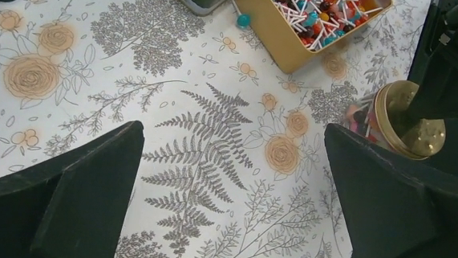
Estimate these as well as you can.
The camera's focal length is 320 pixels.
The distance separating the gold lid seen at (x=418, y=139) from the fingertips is 24.7 cm.
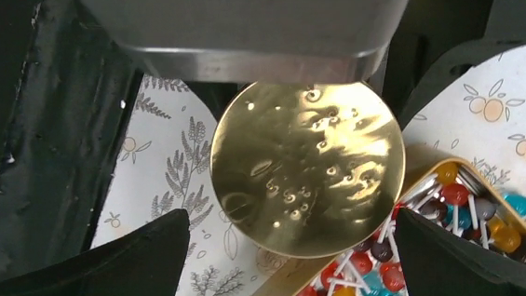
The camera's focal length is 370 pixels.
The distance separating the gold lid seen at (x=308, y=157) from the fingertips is 2.5 cm.
